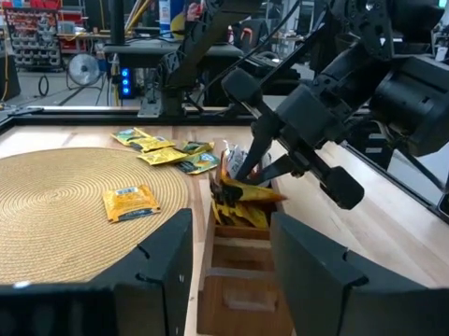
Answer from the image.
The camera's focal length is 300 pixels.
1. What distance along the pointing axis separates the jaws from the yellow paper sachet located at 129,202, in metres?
0.277
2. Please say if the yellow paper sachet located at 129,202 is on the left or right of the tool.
left
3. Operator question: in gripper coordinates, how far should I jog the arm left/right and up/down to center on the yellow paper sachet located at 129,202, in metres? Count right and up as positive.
(-0.119, -0.125)
